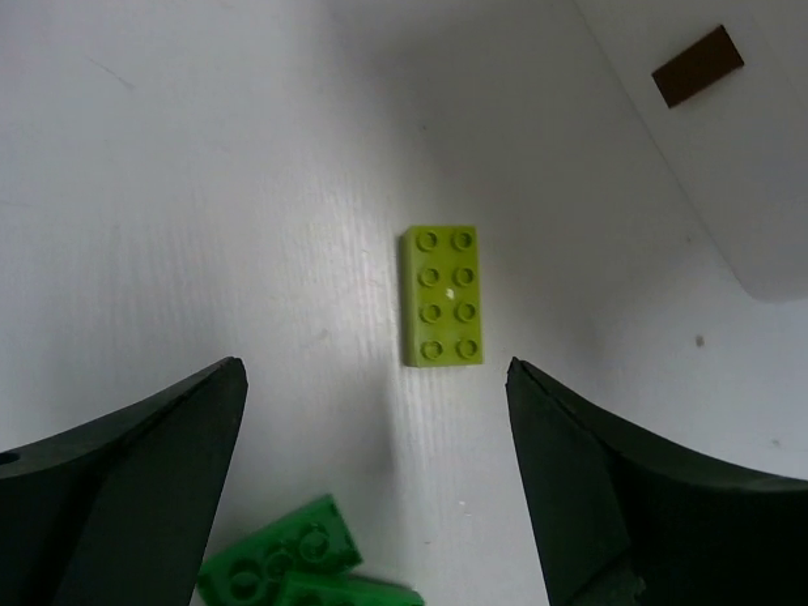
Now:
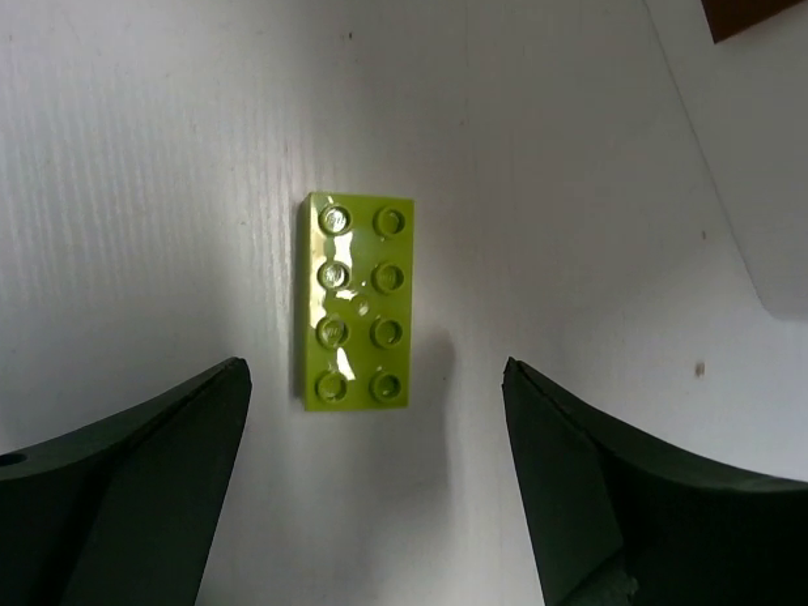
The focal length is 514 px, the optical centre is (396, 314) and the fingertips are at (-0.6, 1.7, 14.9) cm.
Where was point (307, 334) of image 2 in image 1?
[414, 315]
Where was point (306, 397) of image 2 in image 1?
[416, 356]
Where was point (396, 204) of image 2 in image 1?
[465, 229]
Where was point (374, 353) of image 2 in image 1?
[458, 325]
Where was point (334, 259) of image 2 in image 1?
[427, 266]
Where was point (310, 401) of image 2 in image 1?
[419, 358]
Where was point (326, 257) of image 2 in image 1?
[422, 265]
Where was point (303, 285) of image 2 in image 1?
[409, 284]
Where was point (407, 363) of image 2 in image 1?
[480, 332]
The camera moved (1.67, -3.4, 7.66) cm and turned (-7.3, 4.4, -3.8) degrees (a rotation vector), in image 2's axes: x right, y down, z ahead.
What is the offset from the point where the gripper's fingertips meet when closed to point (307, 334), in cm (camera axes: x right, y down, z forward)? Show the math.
Same point in image 1: (414, 315)
Lens distortion: small
Without the rotation = (414, 315) rotated by (7.3, -4.4, 3.8) degrees = (377, 249)
Disparity in y = 249 - 334 = -85 px
Pixels from centre = 249 - 314 = -65 px
Depth = (focal length · move down - pixels from centre · move ahead) / disparity = (514 · (-3.4) - (-65) · 7.66) / (-85) = (-1747.6 - (-497.9)) / (-85) = -1249.7 / (-85) = 14.7 cm
Right of the camera = (x - centre x) · depth / focal length = (307 - 396) · 14.7 / 514 = -2.5 cm
Down from the camera = (y - centre y) · depth / focal length = (334 - 314) · 14.7 / 514 = 0.6 cm
From the fingertips = (right, down, depth) - fingertips = (-2.5, 0.6, 14.7) - (-0.6, 1.7, 14.9) = (-1.9, -1.1, -0.2) cm
If I closed now, would that point be between the fingertips? maybe
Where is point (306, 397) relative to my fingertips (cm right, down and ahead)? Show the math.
Same point in image 1: (416, 356)
Lens distortion: small
Without the rotation = (416, 356) rotated by (7.3, -4.4, 3.8) degrees = (376, 290)
Disparity in y = 290 - 397 = -107 px
Pixels from centre = 290 - 314 = -24 px
Depth = (focal length · move down - pixels from centre · move ahead) / disparity = (514 · (-3.4) - (-24) · 7.66) / (-107) = (-1747.6 - (-183.84)) / (-107) = -1563.76 / (-107) = 14.6 cm
Right of the camera = (x - centre x) · depth / focal length = (306 - 396) · 14.6 / 514 = -2.6 cm
Down from the camera = (y - centre y) · depth / focal length = (397 - 314) · 14.6 / 514 = 2.4 cm
From the fingertips = (right, down, depth) - fingertips = (-2.6, 2.4, 14.6) - (-0.6, 1.7, 14.9) = (-2.0, 0.7, -0.3) cm
If I closed now, would that point be between the fingertips? yes
